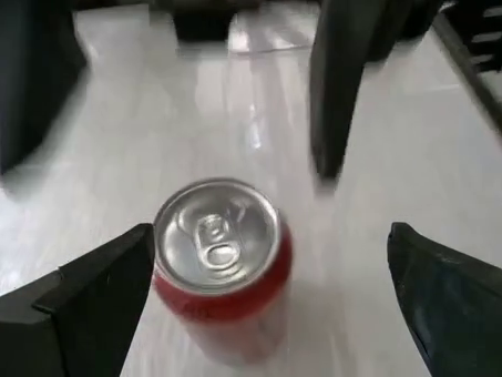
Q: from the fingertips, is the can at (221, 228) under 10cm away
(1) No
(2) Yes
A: (2)
